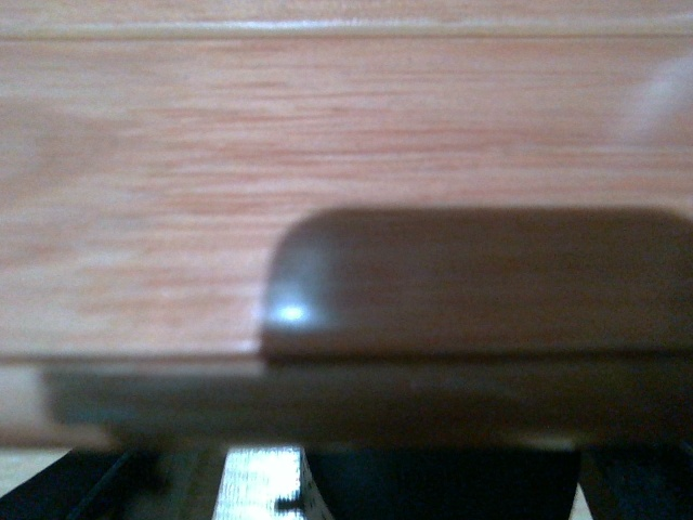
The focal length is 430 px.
depth of the point at (579, 376)
Use centimetres. Roughly is fine.
4cm.
Where along the depth axis is the point at (249, 367), counting from the camera, in centimetres? Roughly is fine.
4cm.
How far is the point at (88, 499) from where the picture was taken, in centimetres? Roughly is fine.
6cm.
What's the depth to the point at (245, 372), in centimetres? Roughly is fine.
4cm.
How far from the point at (579, 376) is the point at (88, 499), in centimetres? Roughly is fine.
7cm.
